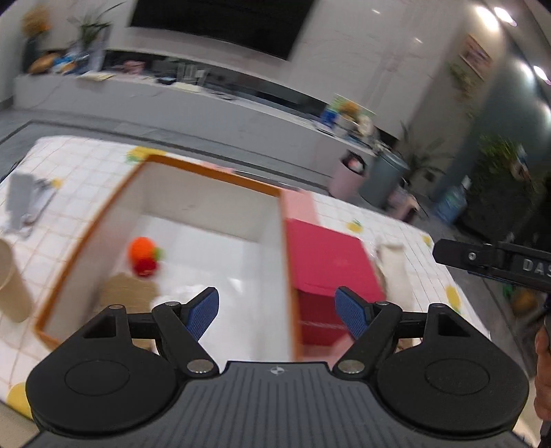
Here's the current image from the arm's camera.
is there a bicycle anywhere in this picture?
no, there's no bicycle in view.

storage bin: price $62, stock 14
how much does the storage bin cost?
it costs $62

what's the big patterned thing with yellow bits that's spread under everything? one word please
tablecloth

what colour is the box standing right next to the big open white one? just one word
red

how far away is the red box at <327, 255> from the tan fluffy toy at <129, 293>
roughly 22.7 cm

